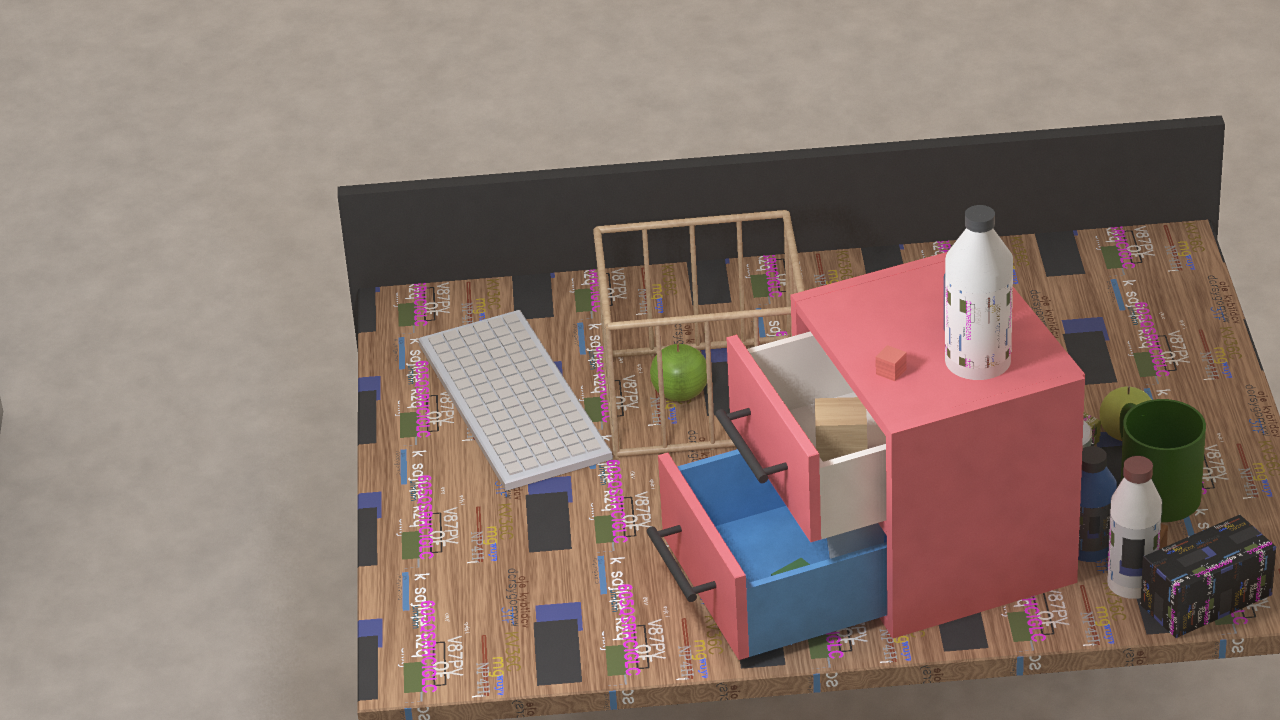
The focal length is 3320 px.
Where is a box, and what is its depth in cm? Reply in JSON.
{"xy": [1207, 575], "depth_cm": 347.2}
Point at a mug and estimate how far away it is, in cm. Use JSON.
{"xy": [1167, 450], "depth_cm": 358.8}
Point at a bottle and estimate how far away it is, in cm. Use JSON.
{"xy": [1133, 527], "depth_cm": 349.4}
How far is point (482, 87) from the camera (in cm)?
555.8
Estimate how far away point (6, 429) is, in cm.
488.9
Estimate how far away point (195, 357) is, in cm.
500.5
